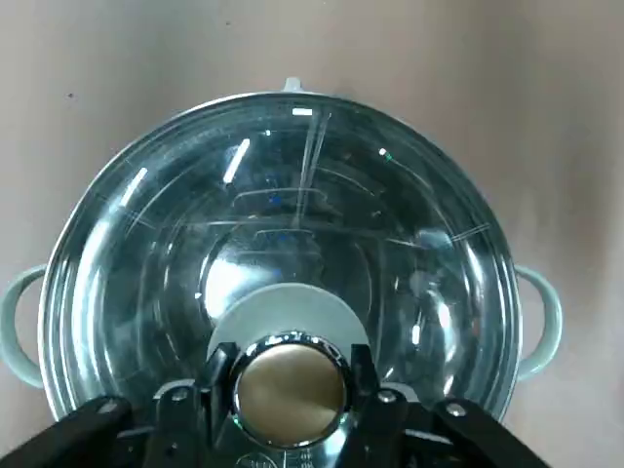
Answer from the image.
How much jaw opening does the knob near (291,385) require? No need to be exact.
around 4cm
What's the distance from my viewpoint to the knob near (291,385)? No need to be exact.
around 14cm
